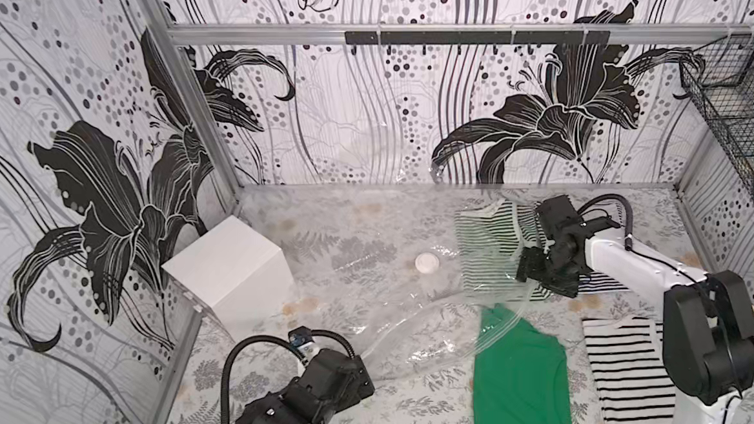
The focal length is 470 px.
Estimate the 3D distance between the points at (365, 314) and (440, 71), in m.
0.550
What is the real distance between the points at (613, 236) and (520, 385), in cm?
36.4
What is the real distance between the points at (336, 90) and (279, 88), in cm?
12.3
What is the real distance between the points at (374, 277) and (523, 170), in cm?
48.8
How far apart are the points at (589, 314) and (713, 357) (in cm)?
47.3
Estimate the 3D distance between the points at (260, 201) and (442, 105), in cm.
52.5
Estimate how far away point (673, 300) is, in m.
0.525
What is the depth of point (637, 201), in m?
1.209
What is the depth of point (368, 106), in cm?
109.6
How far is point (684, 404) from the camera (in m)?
0.581
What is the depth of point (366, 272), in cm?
106.5
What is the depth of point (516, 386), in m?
0.890
